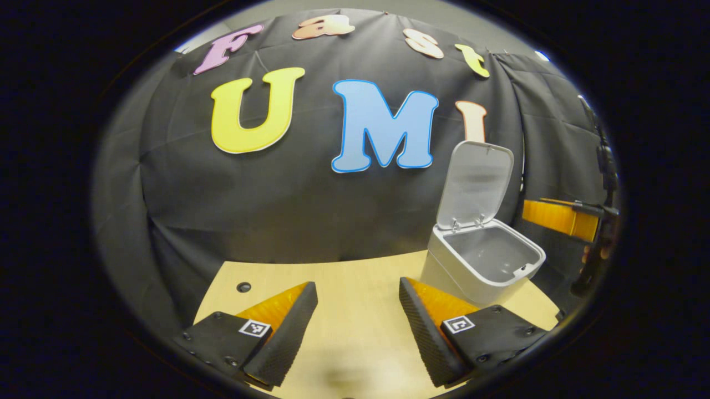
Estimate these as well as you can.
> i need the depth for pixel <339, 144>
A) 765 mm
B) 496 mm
B) 496 mm
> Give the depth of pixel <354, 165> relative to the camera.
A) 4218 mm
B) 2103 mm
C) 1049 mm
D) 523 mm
D) 523 mm
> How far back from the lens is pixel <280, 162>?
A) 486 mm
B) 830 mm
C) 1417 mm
A) 486 mm
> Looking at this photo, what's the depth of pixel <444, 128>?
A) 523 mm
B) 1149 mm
A) 523 mm
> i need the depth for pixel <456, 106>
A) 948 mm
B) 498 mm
B) 498 mm
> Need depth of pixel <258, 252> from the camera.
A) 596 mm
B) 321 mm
A) 596 mm
